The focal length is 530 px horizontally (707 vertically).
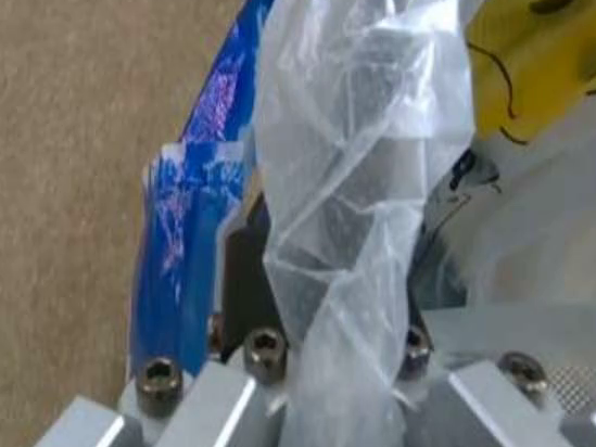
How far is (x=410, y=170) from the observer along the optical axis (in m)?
0.097

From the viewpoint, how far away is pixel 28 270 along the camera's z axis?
0.372 meters

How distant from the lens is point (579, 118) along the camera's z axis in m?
0.228

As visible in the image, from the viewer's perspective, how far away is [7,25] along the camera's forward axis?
407 mm

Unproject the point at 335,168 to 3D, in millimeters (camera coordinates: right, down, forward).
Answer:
(7, -8, 99)

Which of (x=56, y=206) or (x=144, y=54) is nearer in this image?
(x=56, y=206)

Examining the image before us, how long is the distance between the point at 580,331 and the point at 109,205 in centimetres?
32.4

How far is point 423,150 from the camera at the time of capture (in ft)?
0.319

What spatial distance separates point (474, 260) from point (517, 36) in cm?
10.4

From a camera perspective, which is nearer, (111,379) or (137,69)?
(111,379)

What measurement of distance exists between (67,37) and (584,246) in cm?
39.0

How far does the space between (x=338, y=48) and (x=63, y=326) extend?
33.8 cm

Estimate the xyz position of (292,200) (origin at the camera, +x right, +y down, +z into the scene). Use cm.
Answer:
(-0.1, -0.3, 10.3)

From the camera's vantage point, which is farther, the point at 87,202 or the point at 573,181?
the point at 87,202

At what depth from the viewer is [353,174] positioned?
0.323 ft

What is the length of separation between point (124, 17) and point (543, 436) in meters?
0.445

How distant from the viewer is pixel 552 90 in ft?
0.735

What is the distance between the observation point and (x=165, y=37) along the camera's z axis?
1.506 feet

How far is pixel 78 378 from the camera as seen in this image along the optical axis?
368 mm

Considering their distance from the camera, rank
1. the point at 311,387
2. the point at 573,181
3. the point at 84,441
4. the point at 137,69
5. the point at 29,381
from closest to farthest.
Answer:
the point at 84,441
the point at 311,387
the point at 573,181
the point at 29,381
the point at 137,69

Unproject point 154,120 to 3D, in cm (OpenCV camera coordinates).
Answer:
(-12.3, -6.6, 43.7)

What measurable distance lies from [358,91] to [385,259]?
24mm

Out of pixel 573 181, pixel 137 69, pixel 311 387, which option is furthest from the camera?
pixel 137 69
